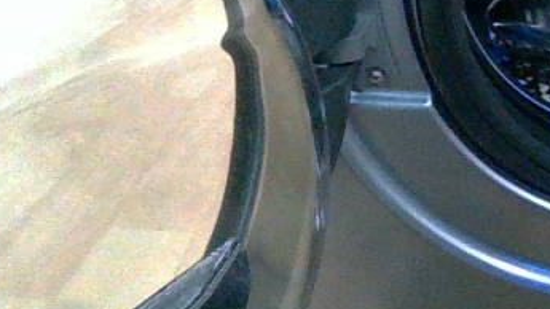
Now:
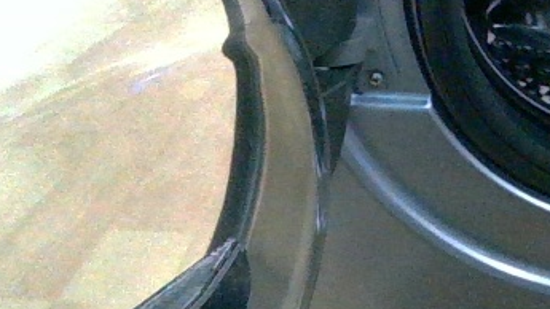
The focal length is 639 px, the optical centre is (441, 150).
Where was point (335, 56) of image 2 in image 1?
[335, 53]
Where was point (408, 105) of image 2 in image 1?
[409, 103]
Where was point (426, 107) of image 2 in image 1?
[426, 105]
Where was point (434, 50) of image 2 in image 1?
[434, 48]
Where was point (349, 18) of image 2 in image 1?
[349, 15]
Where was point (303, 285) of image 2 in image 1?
[303, 284]
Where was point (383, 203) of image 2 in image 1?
[382, 201]
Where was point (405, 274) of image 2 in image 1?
[405, 273]
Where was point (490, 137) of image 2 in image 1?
[490, 136]
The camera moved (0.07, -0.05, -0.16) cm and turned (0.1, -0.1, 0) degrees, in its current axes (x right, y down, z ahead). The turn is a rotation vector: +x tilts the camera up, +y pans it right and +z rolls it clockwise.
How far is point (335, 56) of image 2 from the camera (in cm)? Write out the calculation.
Same point in image 1: (335, 53)
Lens distortion: small
Without the rotation = (335, 53) rotated by (-0.1, 0.1, 0) degrees = (336, 54)
Shift in y = 54 - 56 = -2 px, too small to triangulate
Depth by eye ≈ 37.9 cm
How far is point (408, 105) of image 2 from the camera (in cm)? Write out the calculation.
Same point in image 1: (409, 103)
Lens distortion: small
Without the rotation = (409, 103) rotated by (-0.1, 0.1, 0) degrees = (410, 104)
Shift in x = 410 - 408 = 2 px, too small to triangulate
Depth by eye ≈ 44.2 cm
